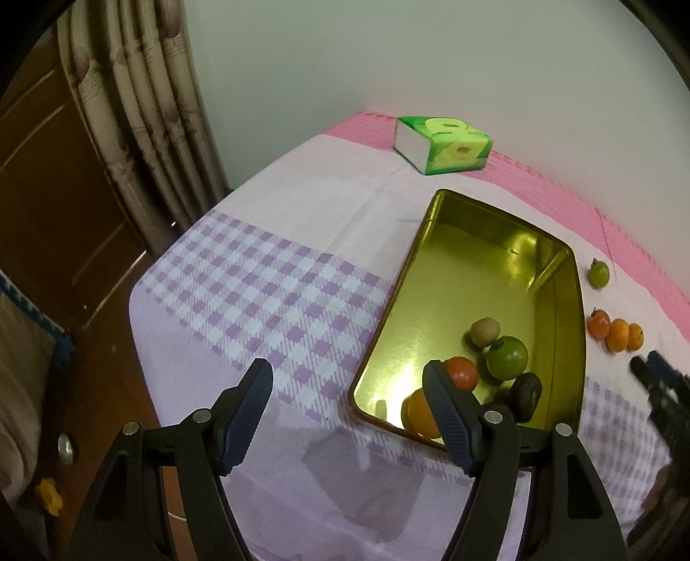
The range from the camera to the point at 227,430 is 67 mm.
The range from the camera to the point at 313,416 is 177 mm.
The range from the camera to the point at 386,464 is 158 mm.
The range from the camera to the point at 513,354 is 169 mm.
